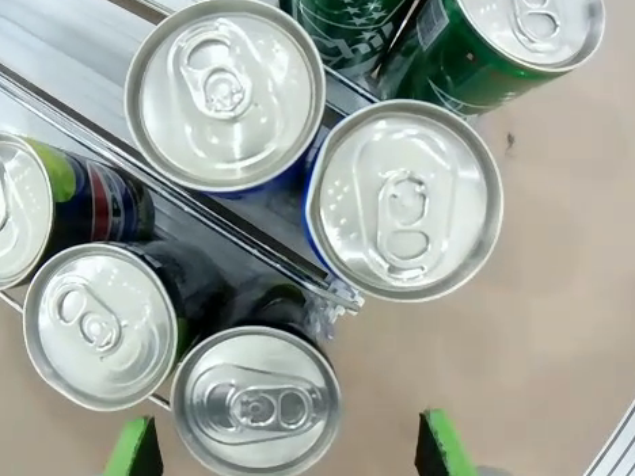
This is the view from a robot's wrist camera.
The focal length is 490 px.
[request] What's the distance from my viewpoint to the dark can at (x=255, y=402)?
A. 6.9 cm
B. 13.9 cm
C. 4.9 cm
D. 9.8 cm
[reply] B
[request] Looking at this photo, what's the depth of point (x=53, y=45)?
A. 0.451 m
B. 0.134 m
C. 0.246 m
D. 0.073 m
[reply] C
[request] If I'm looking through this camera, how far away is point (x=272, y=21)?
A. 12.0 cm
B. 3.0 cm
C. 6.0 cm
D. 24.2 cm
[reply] A
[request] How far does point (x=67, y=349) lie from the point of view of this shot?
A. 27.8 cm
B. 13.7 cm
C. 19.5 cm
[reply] B
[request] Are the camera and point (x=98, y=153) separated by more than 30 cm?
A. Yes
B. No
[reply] B
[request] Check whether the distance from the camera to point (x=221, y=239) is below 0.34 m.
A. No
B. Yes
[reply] B
